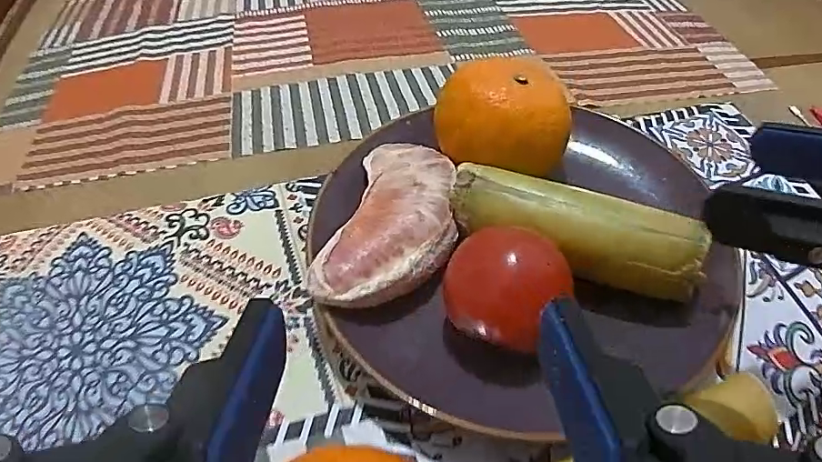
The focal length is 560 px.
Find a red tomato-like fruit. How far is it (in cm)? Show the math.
Location: (502, 273)
Endpoints: (488, 341), (526, 229)
Apparent size = sqrt((526 - 488)^2 + (341 - 229)^2) = 118 px
Physical size ≈ 4.2 cm
Distance from the camera = focal length * physical size / apparent size = 560 * 4.2 / 118 = 19.9 cm
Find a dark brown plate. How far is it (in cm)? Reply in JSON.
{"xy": [451, 376], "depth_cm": 19.7}
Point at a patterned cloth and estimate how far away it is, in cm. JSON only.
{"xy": [224, 47], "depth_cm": 75.6}
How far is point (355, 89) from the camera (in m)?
0.682
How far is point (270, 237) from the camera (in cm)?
26.6
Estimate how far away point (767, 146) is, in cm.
16.8
